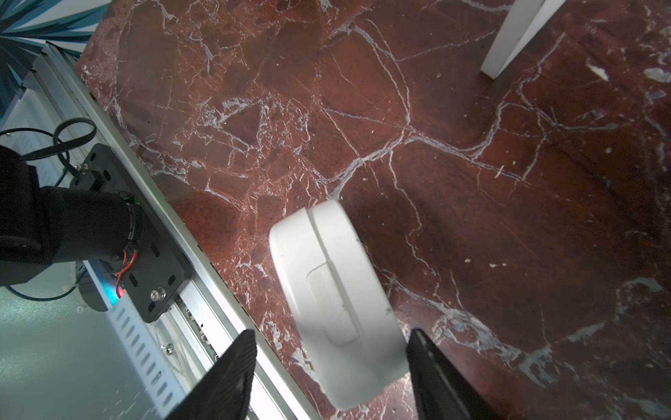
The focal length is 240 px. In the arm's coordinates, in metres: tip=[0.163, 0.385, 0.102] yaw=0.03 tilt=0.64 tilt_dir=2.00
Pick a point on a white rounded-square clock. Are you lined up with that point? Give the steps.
White rounded-square clock: pixel (334, 277)
Where the gripper would land if lowered vertically: (331, 341)
Offset right in the image ≈ 0.001 m
Offset up in the image ≈ 0.024 m
Image right, in the arm's axes = (cos(yaw), sin(yaw)) = (cos(0.03), sin(0.03)) = (1.000, 0.030)
Image up, in the arm's axes = (-sin(yaw), cos(yaw)) = (-0.030, 1.000)
Move = offset right × image right + offset up × image up = 0.001 × (1.000, 0.030) + 0.024 × (-0.030, 1.000) = (0.000, 0.024) m
New position = tip + move = (0.163, 0.385) + (0.000, 0.024) = (0.163, 0.409) m
Length of the move = √(0.000² + 0.024²) = 0.024 m
Lined up (within 0.02 m)? 0.024 ≥ 0.02, so no
